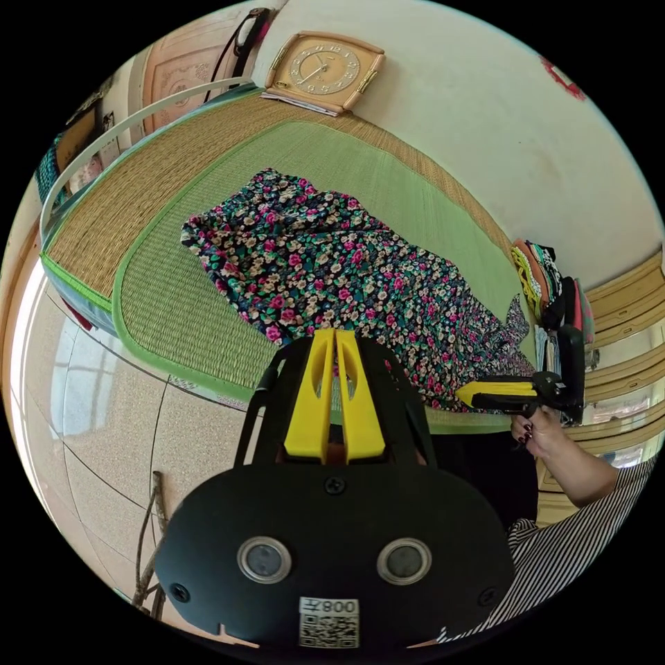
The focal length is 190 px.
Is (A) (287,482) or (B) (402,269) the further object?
(B) (402,269)

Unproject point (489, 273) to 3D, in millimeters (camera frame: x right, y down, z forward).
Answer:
(613, -263, 613)

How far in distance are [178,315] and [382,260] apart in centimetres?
38.2

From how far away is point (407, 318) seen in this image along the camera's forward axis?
0.38 m

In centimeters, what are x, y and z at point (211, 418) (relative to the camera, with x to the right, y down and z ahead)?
(-60.9, 38.4, 78.3)

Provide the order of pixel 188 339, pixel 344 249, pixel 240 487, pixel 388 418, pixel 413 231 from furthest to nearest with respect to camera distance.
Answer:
1. pixel 413 231
2. pixel 344 249
3. pixel 188 339
4. pixel 388 418
5. pixel 240 487

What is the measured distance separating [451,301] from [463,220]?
0.57m

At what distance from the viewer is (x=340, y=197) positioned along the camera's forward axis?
0.32 m

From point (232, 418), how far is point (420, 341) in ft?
2.96

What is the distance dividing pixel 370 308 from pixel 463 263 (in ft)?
1.50

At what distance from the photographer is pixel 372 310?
347 millimetres

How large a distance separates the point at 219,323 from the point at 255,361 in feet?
0.26

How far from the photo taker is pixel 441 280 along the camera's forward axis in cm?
41.1

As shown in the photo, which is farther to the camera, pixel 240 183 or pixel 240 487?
pixel 240 183

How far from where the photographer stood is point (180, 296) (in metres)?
0.24

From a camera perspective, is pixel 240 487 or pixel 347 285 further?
pixel 347 285

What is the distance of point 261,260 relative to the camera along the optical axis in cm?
27.7

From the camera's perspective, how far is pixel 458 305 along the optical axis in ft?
1.35

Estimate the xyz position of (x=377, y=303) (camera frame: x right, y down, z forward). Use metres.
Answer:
(0.076, -0.067, 0.355)

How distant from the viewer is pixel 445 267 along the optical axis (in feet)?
1.36

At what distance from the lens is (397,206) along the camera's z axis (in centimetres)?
49.8

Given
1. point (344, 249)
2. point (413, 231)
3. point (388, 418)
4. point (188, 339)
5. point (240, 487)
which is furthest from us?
point (413, 231)

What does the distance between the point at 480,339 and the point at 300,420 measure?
571 mm
